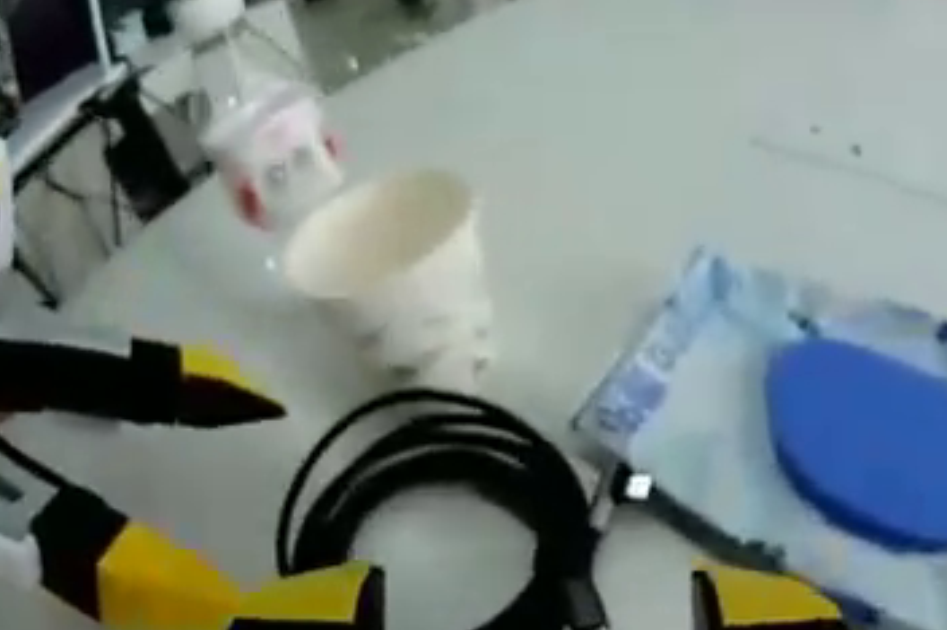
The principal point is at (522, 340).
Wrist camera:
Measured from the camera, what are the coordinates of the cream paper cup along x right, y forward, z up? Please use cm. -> (-3.6, 18.4, 0.1)
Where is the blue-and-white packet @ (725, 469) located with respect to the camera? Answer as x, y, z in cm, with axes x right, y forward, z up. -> (6.2, 17.2, -4.7)
